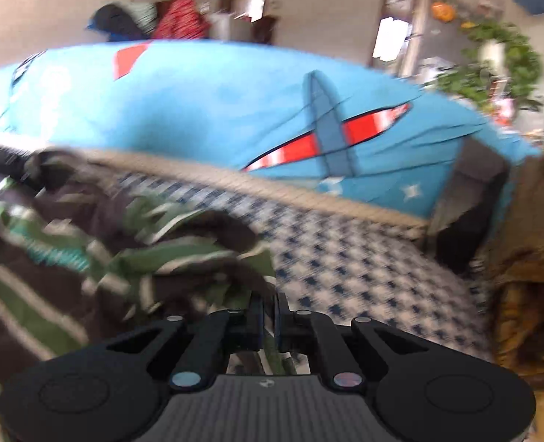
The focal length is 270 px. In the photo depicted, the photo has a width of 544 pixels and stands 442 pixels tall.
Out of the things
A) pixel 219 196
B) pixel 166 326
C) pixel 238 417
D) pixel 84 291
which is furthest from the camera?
pixel 219 196

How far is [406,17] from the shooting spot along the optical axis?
2760mm

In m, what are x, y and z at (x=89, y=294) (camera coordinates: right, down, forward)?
(-0.132, 0.052, 0.162)

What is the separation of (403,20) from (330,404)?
4.414 meters

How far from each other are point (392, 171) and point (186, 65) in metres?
0.283

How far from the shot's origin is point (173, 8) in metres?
1.307

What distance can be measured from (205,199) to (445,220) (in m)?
0.272

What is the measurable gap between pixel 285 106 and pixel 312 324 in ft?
0.881

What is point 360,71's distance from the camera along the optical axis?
0.908 feet

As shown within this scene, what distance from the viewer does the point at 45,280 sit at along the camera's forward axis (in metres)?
0.163

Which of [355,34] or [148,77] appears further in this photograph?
[355,34]

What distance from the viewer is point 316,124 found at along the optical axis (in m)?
0.297

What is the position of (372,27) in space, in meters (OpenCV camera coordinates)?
(1.404, -2.719, 2.959)

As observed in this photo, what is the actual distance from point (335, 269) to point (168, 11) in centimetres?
195.4

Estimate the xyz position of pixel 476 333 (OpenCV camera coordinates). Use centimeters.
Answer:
(19.5, 10.3, 19.1)

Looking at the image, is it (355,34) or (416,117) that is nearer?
(416,117)

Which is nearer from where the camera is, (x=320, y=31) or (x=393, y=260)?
(x=393, y=260)

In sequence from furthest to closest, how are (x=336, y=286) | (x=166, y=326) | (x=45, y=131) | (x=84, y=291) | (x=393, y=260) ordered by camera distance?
(x=45, y=131)
(x=393, y=260)
(x=336, y=286)
(x=84, y=291)
(x=166, y=326)

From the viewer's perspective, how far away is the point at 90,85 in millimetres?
317

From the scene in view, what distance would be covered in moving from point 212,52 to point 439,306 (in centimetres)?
37.6

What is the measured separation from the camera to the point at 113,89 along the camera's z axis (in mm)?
316

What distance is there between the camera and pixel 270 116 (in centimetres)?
30.3

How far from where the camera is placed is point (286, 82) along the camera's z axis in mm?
288
